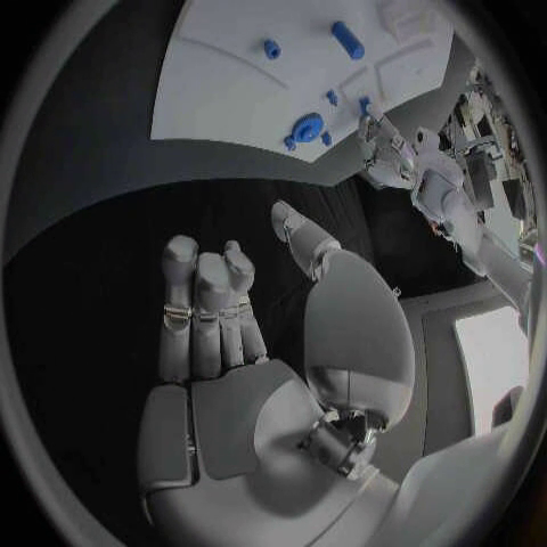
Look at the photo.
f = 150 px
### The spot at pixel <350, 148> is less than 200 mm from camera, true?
no

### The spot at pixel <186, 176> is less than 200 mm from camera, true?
no

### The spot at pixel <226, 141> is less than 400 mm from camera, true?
yes

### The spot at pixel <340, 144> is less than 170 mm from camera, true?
no

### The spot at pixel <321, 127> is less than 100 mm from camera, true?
no

